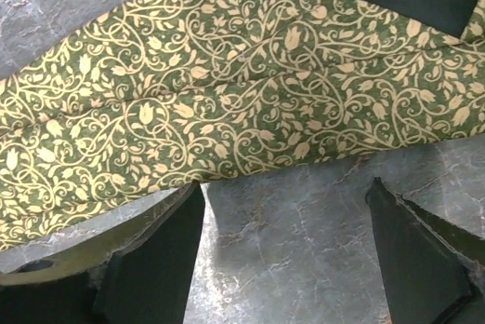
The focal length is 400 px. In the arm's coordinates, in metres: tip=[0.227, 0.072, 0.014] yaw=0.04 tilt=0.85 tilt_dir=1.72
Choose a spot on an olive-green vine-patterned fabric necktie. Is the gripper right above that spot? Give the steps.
Olive-green vine-patterned fabric necktie: at (247, 74)
Going straight down, the gripper lands at: (288, 188)
Error right in the picture ≈ -0.015 m
Error up in the picture ≈ 0.043 m
Picture right, in the arm's axes = (cos(yaw), sin(yaw)) = (cos(0.04), sin(0.04)) = (0.999, 0.040)
Picture up, in the arm's axes = (-sin(yaw), cos(yaw)) = (-0.040, 0.999)
Move = error right × picture right + error up × picture up = -0.015 × (0.999, 0.040) + 0.043 × (-0.040, 0.999) = (-0.017, 0.042) m
New position = tip + move = (0.227, 0.072) + (-0.017, 0.042) = (0.210, 0.114) m
Distance to move = √((-0.017)² + 0.042²) = 0.045 m
Lined up (within 0.02 m)? 0.045 ≥ 0.02, so no
